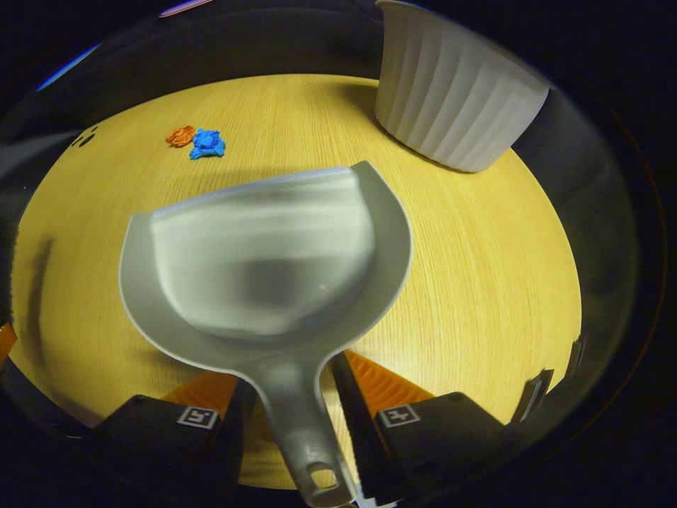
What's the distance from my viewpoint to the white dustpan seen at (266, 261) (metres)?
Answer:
0.153m
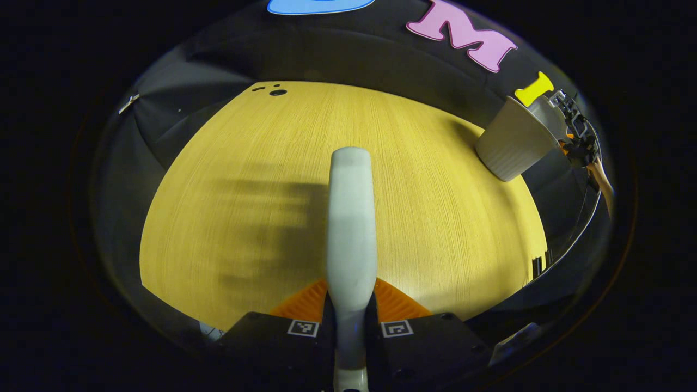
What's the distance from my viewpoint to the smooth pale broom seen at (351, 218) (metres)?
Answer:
0.116m
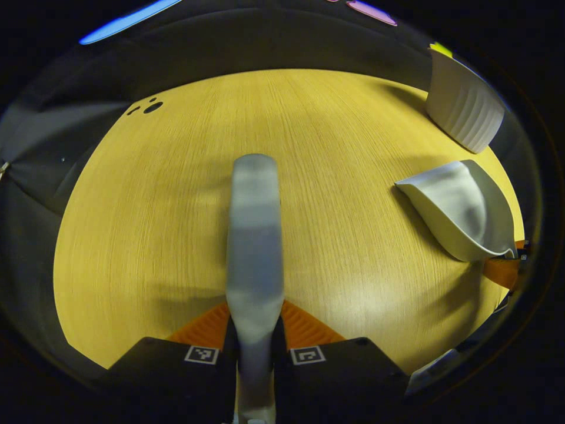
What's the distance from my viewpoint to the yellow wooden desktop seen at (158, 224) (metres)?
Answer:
0.163m
